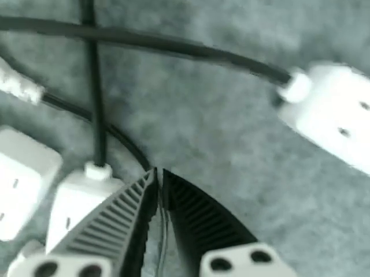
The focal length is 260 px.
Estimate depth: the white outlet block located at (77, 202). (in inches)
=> approximately 4.2in
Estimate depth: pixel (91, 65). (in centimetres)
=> approximately 9.6cm
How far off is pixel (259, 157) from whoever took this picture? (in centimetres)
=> approximately 11.2cm
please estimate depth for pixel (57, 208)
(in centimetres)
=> approximately 11.0cm
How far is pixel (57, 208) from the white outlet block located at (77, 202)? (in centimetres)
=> approximately 1.0cm
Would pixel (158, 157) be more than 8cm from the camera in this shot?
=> yes
